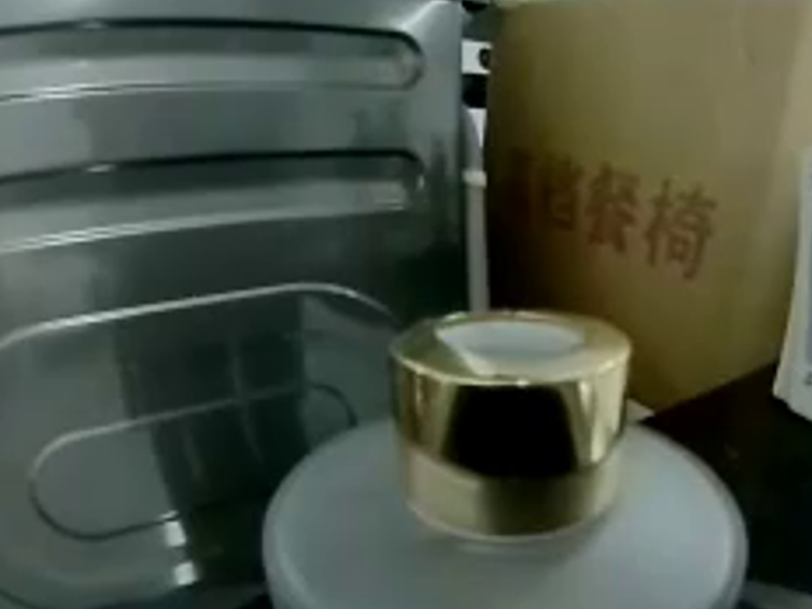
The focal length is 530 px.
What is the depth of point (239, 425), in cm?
38.4
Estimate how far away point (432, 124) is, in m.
0.41
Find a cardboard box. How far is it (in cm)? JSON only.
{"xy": [649, 120], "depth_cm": 49.1}
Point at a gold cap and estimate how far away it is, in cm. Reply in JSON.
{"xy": [509, 400], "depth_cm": 7.4}
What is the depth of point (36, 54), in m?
0.24
